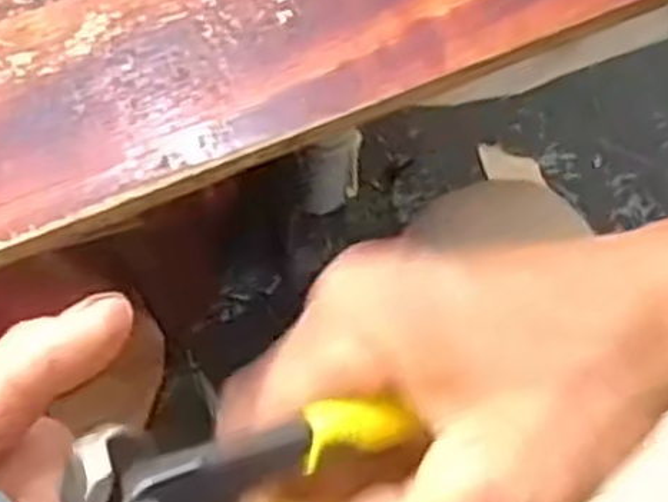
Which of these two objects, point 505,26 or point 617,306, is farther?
point 505,26

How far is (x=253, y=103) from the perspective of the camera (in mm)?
366

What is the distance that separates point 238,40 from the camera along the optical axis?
0.377 m

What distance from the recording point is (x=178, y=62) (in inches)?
14.57

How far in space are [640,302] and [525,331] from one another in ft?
0.090

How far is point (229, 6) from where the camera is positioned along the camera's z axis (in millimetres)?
381

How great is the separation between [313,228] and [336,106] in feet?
2.545

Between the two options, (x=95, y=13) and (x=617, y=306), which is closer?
(x=617, y=306)

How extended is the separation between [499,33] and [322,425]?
218 mm

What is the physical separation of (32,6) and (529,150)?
85.4 centimetres

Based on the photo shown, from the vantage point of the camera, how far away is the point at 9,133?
0.359m

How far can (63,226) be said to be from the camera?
0.351 metres

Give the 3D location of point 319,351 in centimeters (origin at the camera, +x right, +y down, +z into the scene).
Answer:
(-0.3, 2.2, 21.6)

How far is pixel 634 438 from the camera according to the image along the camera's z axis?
20.8cm

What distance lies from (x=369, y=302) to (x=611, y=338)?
53mm

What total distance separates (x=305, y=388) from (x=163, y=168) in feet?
0.530

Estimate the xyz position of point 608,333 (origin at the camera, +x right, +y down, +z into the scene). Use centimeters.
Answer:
(6.0, 1.8, 21.0)

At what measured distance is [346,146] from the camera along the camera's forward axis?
1.043 metres

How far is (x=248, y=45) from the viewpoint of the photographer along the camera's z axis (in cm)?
37.5

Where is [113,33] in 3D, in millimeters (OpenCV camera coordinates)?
(-88, -87, 376)
